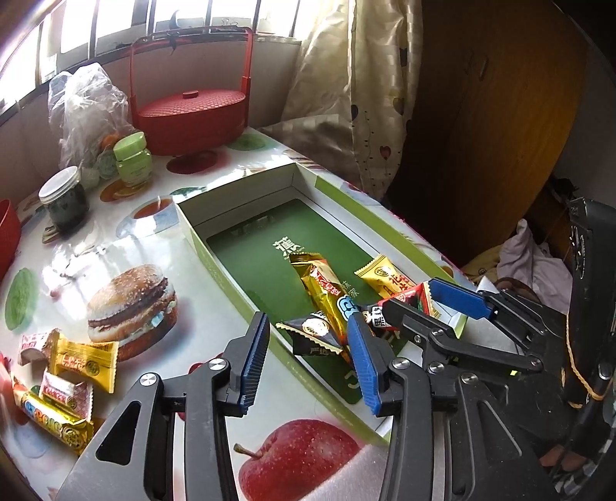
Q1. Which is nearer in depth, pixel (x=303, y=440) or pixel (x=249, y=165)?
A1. pixel (x=303, y=440)

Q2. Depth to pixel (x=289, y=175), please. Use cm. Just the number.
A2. 26.6

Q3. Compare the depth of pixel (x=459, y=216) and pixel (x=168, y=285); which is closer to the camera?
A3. pixel (x=168, y=285)

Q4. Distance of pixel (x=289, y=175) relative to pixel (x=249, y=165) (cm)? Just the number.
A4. 8.9

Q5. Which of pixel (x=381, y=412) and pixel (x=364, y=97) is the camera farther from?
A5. pixel (x=364, y=97)

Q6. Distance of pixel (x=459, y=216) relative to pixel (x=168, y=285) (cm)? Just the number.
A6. 95.6

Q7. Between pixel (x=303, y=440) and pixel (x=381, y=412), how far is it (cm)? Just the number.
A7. 9.3

